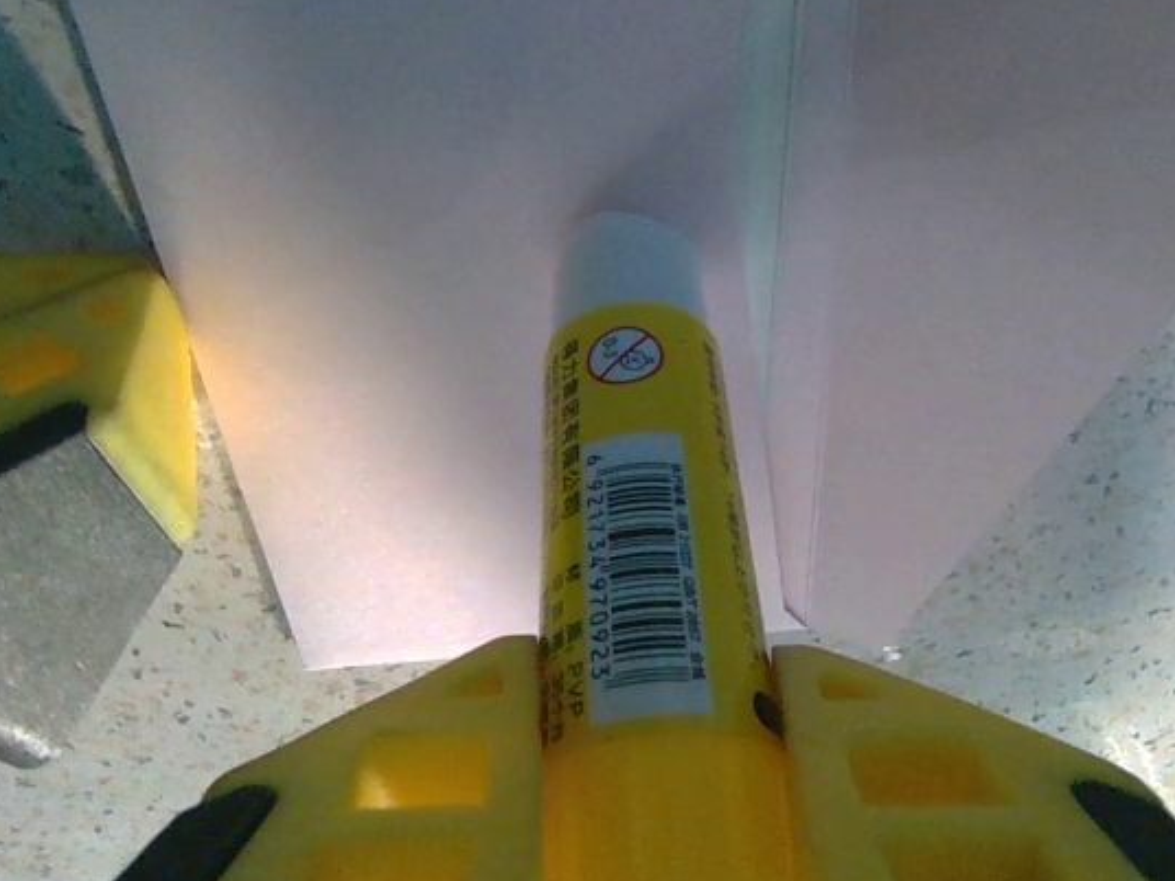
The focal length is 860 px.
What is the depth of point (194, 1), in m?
0.12
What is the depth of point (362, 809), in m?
0.06
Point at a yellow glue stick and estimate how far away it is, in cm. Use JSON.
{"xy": [665, 792], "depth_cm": 6.9}
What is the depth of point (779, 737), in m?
0.07
